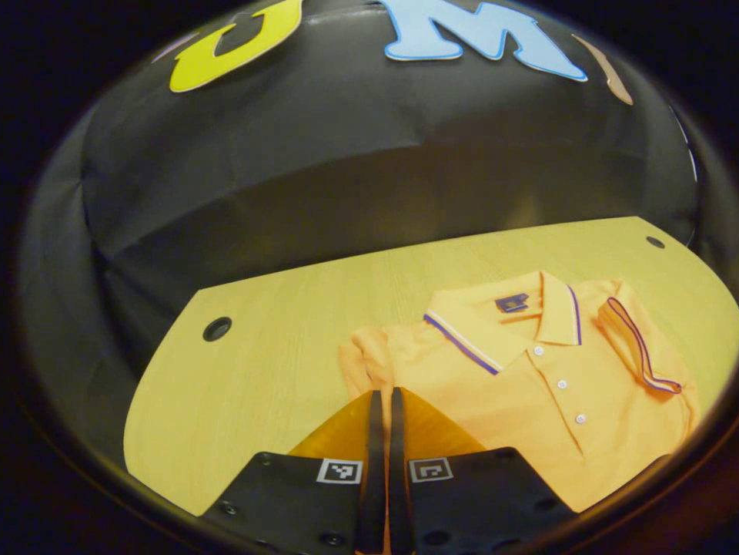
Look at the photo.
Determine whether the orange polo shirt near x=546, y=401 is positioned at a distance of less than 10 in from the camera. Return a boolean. True
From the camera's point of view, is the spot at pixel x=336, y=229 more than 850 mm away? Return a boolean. False
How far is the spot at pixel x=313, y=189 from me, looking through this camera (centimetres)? Approx. 35.8 cm.
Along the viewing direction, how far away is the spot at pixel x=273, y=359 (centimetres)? Approx. 25.6 cm.
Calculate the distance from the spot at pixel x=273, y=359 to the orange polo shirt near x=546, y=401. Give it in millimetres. Approx. 281 mm.
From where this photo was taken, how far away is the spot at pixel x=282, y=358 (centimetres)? Approx. 25.5 cm.
